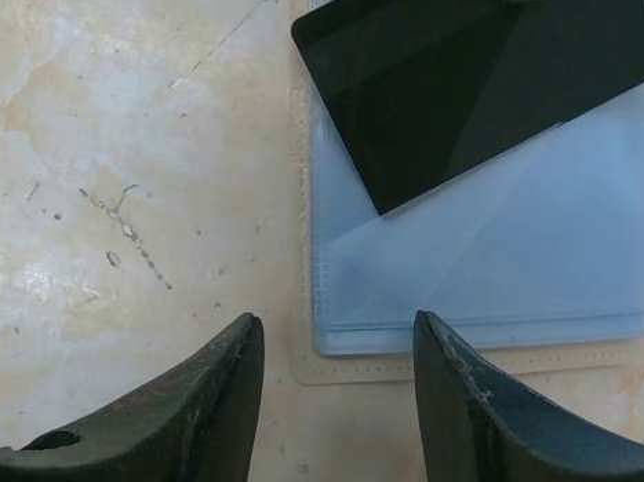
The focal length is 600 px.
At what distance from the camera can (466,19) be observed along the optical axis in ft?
0.460

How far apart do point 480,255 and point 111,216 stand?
0.307ft

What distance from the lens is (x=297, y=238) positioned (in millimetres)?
156

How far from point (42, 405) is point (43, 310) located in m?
0.025

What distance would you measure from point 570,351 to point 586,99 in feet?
0.242

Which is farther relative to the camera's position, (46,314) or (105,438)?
(46,314)

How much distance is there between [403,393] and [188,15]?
114 millimetres

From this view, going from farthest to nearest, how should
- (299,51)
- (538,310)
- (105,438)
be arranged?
(538,310) → (299,51) → (105,438)

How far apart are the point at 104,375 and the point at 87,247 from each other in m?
0.033

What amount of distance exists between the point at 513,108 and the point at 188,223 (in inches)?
3.44

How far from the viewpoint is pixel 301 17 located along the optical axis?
0.440 ft

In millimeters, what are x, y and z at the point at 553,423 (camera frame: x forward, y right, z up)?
(80, 32, -25)

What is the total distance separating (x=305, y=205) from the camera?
0.152 m

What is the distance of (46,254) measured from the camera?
0.148m

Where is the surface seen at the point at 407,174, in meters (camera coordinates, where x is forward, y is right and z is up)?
(0.149, 0.022, 0.017)

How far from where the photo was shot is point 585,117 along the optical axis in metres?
0.153

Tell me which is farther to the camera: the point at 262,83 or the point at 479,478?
the point at 262,83

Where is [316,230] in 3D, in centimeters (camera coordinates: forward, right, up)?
(14.9, -0.1, 0.3)

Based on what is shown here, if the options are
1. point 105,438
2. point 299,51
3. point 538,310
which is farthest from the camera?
point 538,310

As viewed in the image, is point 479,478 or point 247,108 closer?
point 479,478

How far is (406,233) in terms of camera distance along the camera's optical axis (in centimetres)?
15.1

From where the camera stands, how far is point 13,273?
0.485 feet

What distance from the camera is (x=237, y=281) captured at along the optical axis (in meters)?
0.156
